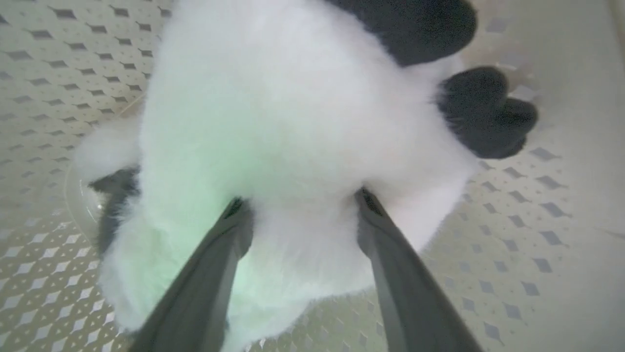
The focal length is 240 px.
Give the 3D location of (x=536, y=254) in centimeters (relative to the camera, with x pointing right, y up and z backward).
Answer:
(9.7, -3.6, -9.7)

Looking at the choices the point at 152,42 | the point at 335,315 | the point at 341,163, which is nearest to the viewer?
the point at 341,163

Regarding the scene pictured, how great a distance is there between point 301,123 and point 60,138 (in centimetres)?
17.0

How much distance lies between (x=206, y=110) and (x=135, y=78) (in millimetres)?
87

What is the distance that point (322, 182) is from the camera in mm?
100

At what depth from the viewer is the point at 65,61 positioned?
0.109 meters

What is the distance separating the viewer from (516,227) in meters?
0.104

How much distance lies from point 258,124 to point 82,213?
0.587ft

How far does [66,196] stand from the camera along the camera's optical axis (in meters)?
0.169

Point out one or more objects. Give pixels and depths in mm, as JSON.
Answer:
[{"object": "plush toy", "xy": [293, 112], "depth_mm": 97}]

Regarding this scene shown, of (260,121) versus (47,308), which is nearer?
(260,121)

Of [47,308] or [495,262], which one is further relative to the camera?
[47,308]

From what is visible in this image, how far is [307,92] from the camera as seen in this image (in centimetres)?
9.4

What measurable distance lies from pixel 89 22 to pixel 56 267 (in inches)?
6.33

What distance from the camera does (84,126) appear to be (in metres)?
0.158

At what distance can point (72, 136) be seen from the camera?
156 mm

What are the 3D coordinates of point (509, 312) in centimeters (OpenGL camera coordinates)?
(9.0, -6.4, -10.1)

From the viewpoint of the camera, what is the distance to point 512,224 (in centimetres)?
10.6
